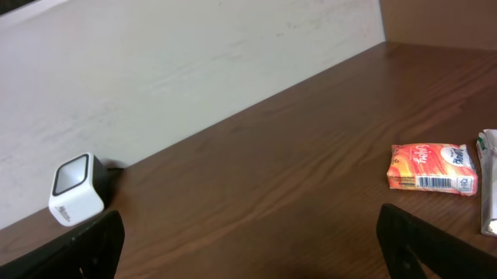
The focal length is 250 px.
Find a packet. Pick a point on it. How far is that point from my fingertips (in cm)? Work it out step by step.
Where the fingertips would meet: at (245, 230), depth ≈ 9.5 cm
Packet: at (432, 167), depth ≈ 25.5 cm
Forward = object depth - fingertip depth = 25.5 - 9.5 = 16.0 cm
Right of the fingertips ≈ 19.0 cm
Down from the fingertips ≈ -0.6 cm
Total distance = √(forward² + right² + down²) = √(16.0² + 19.0² + (-0.6)²) = 24.8 cm
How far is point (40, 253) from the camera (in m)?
0.065
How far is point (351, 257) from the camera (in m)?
0.241
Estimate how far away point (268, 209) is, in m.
0.332
